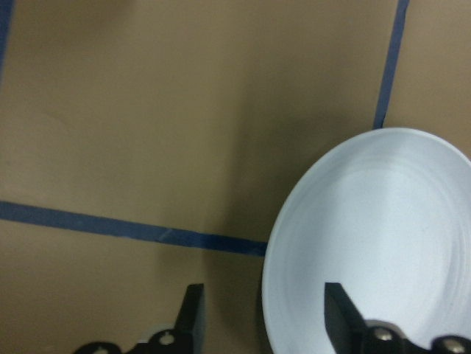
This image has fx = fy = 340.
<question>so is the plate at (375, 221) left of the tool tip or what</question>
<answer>nope</answer>
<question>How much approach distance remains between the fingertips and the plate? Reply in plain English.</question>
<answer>Projected onto the approach axis, the distance from the fingertips to the plate comes to 8.9 cm.</answer>
